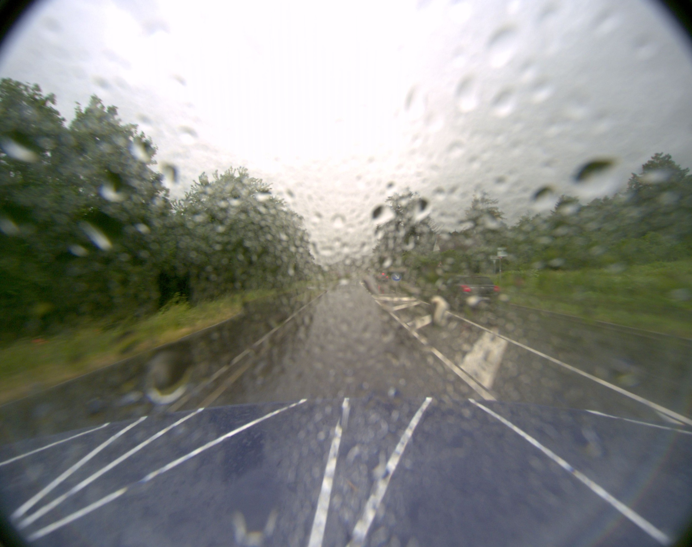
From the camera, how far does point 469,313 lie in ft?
31.0

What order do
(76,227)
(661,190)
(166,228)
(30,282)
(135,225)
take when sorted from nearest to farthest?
1. (30,282)
2. (76,227)
3. (135,225)
4. (166,228)
5. (661,190)

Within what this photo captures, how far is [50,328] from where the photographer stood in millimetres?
12260

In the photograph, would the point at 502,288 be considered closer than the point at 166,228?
Yes

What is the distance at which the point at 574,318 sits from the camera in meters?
8.18

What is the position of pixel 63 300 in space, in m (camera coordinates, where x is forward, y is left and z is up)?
(12.14, 14.21, -1.20)

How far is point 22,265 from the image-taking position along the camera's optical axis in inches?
332

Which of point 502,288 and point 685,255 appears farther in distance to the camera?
point 685,255

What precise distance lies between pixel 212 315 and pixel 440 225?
61581 millimetres

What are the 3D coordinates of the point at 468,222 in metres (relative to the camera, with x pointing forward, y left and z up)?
(61.23, -30.63, 13.63)

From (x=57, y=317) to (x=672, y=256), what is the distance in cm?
6605

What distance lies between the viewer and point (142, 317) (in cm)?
1704

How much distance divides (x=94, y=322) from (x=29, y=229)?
6839mm

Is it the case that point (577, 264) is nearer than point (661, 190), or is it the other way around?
point (577, 264)

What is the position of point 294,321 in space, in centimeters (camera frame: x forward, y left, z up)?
(867, 188, -160)

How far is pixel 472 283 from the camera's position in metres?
9.33

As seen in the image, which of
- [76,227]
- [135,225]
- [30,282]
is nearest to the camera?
[30,282]

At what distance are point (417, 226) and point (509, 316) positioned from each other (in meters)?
50.7

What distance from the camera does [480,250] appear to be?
136 feet

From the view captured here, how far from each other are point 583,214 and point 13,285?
87.7 metres

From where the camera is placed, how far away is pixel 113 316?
48.4ft

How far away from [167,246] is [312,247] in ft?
149

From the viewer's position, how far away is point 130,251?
14746 mm
